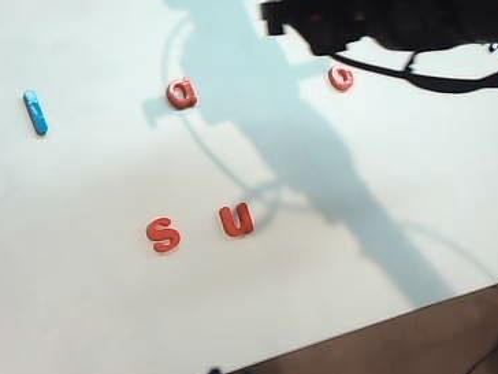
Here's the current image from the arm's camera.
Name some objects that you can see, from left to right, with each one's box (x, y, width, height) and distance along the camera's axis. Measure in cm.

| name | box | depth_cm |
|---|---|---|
| red plastic letter | [146, 218, 35, 35] | 43.8 |
| red plastic letter | [166, 77, 31, 33] | 48.8 |
| red plastic letter | [219, 203, 35, 34] | 47.1 |
| red plastic letter | [328, 64, 26, 28] | 57.5 |

